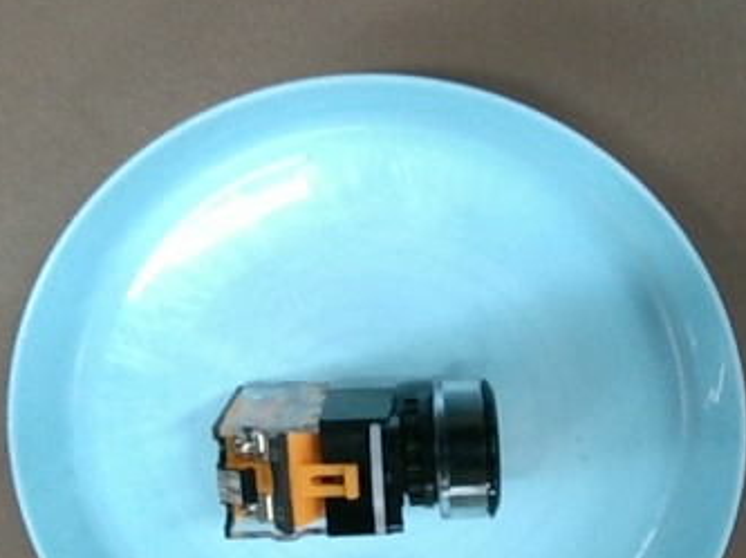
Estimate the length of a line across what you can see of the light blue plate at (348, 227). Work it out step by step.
Physical span ≈ 18.4 cm
Opposite edges: (10, 423), (744, 423)
Span in pixels = 744 - 10 = 734 px
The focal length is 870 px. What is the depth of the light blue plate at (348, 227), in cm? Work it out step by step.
Depth = focal length * physical span / span in pixels = 870 * 18.4 / 734 = 21.8 cm
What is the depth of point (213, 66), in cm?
21.3
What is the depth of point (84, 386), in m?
0.227
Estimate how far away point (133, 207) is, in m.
0.209
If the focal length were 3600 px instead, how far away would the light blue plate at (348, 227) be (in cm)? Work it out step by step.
Depth = focal length * physical span / span in pixels = 3600 * 18.4 / 734 = 90.2 cm
